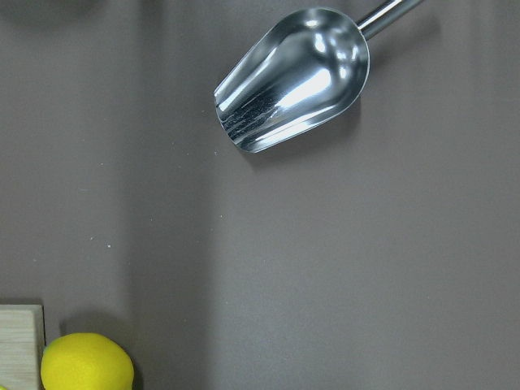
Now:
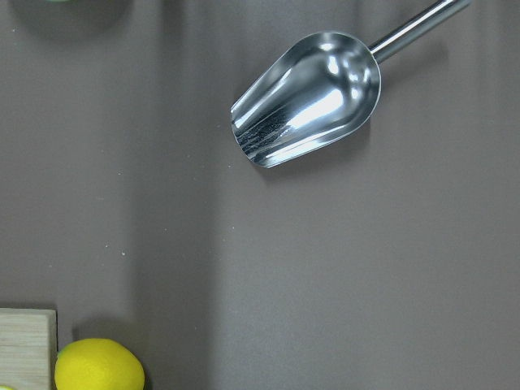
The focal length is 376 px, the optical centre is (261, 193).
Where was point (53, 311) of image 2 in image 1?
[39, 306]
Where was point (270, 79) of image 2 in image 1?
[255, 59]
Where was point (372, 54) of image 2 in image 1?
[360, 30]
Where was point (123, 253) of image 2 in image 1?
[109, 246]
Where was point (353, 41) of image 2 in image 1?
[340, 17]
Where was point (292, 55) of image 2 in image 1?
[277, 33]
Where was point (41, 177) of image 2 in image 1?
[22, 169]
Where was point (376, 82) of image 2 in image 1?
[365, 59]
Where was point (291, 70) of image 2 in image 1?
[276, 49]
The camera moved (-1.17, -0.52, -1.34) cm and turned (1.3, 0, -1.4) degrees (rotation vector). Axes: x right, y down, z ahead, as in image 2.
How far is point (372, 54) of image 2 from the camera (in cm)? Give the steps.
In image 1: (360, 30)
Lens distortion: small
Corrected for the turn = (360, 30) rotated by (-1.3, 0, 1.4) degrees = (363, 42)
Shift in y = 42 - 54 = -12 px
Pixels from centre = 42 - 193 = -151 px
Depth = (focal length × move down - pixels from centre × move ahead) / shift = (376 × (-0.52) - (-151) × (-1.34)) / (-12) = (-195.52 - 202.34) / (-12) = -397.86 / (-12) = 33.2 cm
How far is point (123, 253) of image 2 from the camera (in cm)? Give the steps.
In image 1: (109, 246)
Lens distortion: small
Corrected for the turn = (109, 246) rotated by (-1.3, 0, 1.4) degrees = (107, 251)
Shift in x = 107 - 123 = -16 px
Pixels from centre = 107 - 261 = -154 px
Depth = (focal length × move right - pixels from centre × move ahead) / shift = (376 × (-1.17) - (-154) × (-1.34)) / (-16) = (-439.92 - 206.36) / (-16) = -646.28 / (-16) = 40.4 cm
